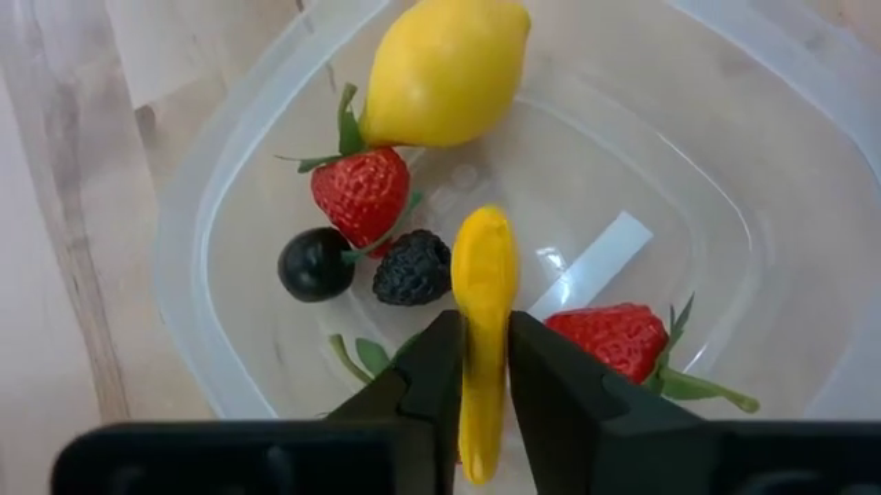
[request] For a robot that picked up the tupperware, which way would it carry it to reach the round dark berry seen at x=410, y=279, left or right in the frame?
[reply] Left
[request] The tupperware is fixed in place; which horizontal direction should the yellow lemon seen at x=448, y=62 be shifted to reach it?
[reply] Right
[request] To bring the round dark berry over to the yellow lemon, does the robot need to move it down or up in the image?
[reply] Up
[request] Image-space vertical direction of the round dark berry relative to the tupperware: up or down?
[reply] Down
